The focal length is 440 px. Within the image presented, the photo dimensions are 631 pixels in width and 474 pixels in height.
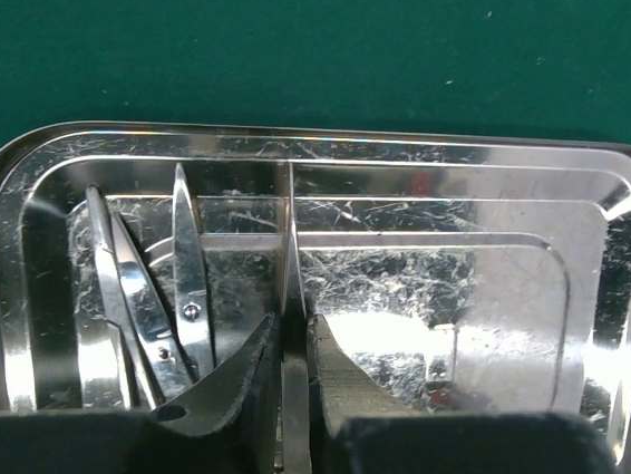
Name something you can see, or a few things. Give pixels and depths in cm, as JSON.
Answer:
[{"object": "scissors", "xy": [185, 278], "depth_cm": 14.2}]

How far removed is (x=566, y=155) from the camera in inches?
6.30

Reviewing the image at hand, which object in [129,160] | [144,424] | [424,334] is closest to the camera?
[144,424]

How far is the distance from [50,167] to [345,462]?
12.6 centimetres

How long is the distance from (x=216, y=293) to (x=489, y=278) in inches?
4.00

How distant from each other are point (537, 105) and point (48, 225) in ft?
0.562

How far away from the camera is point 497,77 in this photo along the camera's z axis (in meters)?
0.154

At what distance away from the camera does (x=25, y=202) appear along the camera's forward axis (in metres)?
0.130

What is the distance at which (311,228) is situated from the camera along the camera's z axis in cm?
14.9

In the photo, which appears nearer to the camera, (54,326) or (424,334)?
(54,326)

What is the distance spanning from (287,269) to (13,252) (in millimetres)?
84

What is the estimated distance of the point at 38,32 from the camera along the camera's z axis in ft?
0.417

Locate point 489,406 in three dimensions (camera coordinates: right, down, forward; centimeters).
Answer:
(7.1, 6.9, 17.4)

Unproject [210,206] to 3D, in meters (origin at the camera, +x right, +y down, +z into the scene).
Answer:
(-0.034, -0.010, 0.142)

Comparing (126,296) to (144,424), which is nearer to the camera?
(144,424)

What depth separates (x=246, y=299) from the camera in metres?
0.148

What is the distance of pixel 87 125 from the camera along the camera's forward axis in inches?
5.08

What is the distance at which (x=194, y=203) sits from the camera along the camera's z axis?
14.0 cm
